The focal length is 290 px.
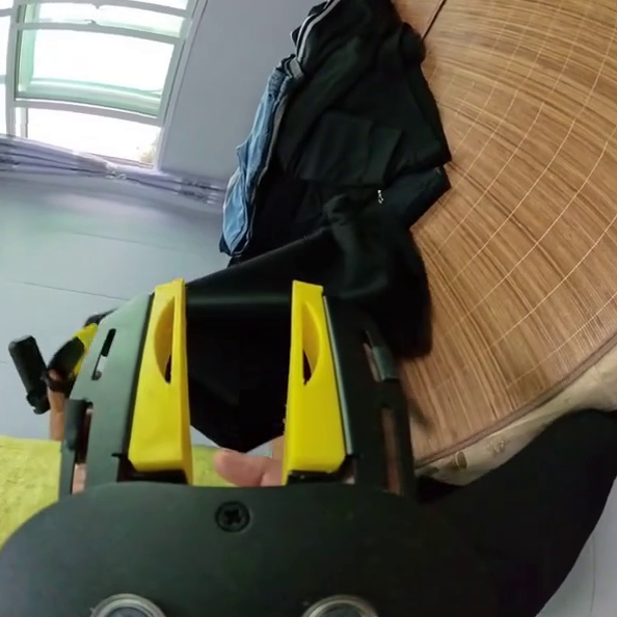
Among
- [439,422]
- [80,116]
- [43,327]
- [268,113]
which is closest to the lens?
[439,422]

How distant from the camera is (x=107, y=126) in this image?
2.254 m

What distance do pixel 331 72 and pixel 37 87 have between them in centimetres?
349.4

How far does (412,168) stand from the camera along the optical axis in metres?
0.672

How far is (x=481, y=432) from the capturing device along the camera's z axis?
466mm

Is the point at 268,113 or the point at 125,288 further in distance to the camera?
the point at 125,288

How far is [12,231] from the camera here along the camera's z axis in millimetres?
1698

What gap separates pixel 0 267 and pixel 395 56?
298.6 cm

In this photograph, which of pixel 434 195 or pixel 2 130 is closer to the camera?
pixel 434 195

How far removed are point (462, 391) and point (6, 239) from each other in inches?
131.31

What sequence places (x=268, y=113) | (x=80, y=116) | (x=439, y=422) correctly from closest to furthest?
(x=439, y=422) < (x=268, y=113) < (x=80, y=116)

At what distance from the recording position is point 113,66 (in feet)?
6.069

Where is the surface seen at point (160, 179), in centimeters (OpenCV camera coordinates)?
(-164.2, -150.7, 279.0)

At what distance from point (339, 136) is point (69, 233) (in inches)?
107.95

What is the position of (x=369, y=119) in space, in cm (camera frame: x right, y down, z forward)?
(19.8, -52.3, 72.0)

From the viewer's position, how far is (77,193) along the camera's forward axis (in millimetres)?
2444

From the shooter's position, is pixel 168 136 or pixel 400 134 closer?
pixel 400 134

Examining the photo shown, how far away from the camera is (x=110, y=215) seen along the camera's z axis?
2508 mm

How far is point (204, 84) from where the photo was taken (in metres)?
2.158

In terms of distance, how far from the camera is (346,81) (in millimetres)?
720

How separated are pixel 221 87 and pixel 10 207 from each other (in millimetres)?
2617

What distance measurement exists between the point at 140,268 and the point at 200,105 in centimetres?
178.0

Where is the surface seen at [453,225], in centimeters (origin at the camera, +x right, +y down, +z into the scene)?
(33.1, -17.6, 60.4)
